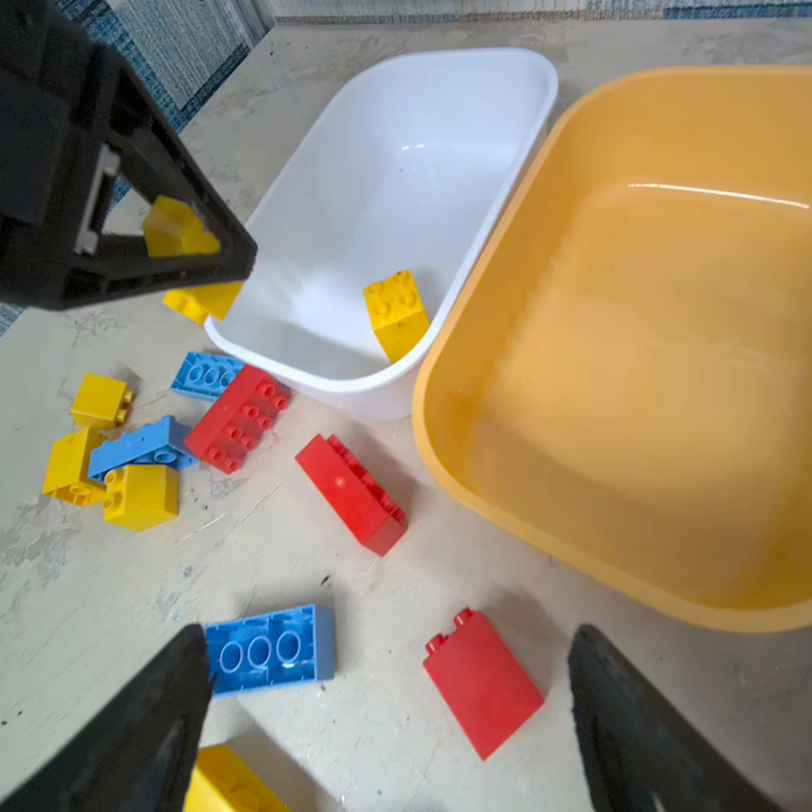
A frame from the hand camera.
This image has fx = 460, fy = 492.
Q1. What's the sideways correction so the jaws line up with the blue brick at pixel (269, 649)?
A. 6 centimeters right B. 6 centimeters left
A1. B

Q2. How do I get my jaws over to the red brick at pixel (482, 681)? Need all three directions.
A. 4 centimeters left, 9 centimeters up, 6 centimeters forward B. 4 centimeters right, 9 centimeters up, 6 centimeters forward C. 4 centimeters left, 9 centimeters down, 6 centimeters forward D. 4 centimeters right, 9 centimeters down, 6 centimeters forward
A2. D

Q3. Given the gripper's current pointing direction, how far ahead of the fingertips is the blue brick at pixel (269, 649)?
A. 5 centimeters B. 2 centimeters C. 1 centimeter D. 9 centimeters
A3. D

